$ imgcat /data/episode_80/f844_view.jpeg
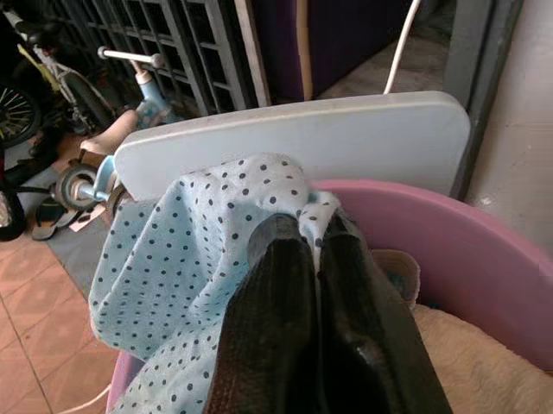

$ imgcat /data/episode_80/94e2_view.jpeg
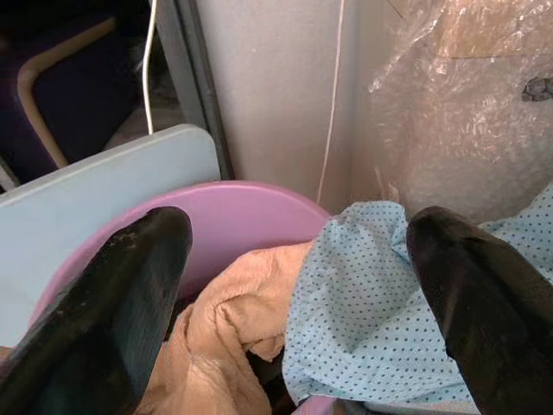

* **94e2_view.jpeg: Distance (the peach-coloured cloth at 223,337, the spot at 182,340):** 4.6 cm.
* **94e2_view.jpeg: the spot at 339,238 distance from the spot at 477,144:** 13.2 cm.
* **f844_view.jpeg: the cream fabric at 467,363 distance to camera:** 26.3 cm.
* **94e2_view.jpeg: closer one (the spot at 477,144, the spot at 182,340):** The spot at 477,144.
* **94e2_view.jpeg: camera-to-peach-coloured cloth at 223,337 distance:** 36.8 cm.
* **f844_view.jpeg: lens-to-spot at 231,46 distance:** 100.2 cm.
